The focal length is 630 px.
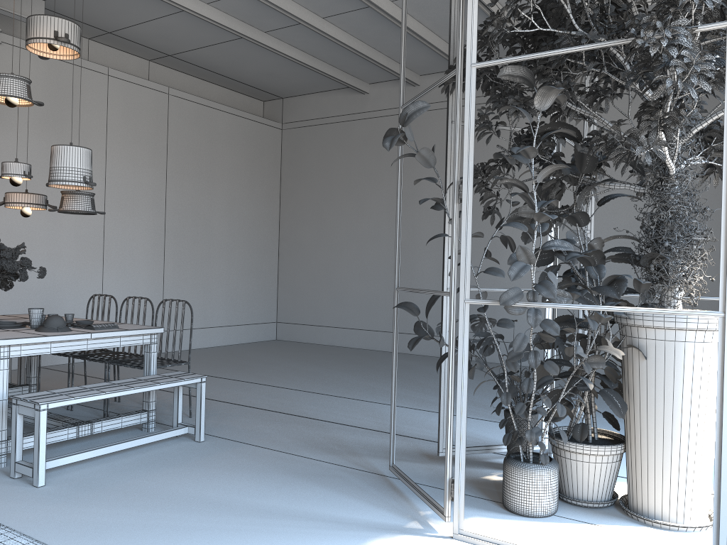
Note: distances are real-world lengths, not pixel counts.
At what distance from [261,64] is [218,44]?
0.92m

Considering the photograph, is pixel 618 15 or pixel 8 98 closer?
pixel 618 15

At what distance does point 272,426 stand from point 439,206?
2.61 m

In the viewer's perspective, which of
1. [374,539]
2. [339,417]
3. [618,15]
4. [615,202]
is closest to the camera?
[374,539]

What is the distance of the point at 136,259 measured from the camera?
876cm

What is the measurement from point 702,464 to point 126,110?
7.97 metres

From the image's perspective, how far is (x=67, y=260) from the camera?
789cm

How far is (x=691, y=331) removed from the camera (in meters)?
3.11

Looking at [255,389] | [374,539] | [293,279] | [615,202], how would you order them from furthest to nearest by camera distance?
[293,279] → [615,202] → [255,389] → [374,539]

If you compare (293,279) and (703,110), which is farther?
(293,279)

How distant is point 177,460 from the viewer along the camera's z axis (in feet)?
13.4

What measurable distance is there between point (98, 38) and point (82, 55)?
0.32 meters

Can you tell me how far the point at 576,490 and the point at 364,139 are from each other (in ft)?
25.3

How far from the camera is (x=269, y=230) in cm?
1105

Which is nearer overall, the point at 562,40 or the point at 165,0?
the point at 562,40

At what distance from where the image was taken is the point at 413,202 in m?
9.79

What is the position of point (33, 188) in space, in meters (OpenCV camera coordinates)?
(-3.94, -1.00, 7.51)

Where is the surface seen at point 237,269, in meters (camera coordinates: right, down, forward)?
(-2.08, -0.05, 10.41)

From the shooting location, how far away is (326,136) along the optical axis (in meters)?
10.7

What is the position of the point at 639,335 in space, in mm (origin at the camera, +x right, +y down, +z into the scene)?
(1427, 325, 3256)

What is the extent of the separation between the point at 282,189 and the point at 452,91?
24.4 feet

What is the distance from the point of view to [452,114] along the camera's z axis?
13.6ft

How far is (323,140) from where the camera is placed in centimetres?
1076
